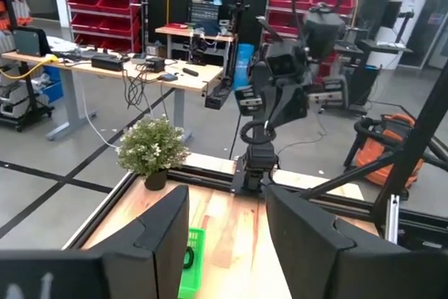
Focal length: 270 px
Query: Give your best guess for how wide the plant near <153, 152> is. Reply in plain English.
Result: Side to side, the width of the plant near <153, 152> is about 18.2cm.
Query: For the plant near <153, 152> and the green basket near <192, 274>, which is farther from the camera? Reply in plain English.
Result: Of the plant near <153, 152> and the green basket near <192, 274>, the more distant from the viewpoint is the plant.
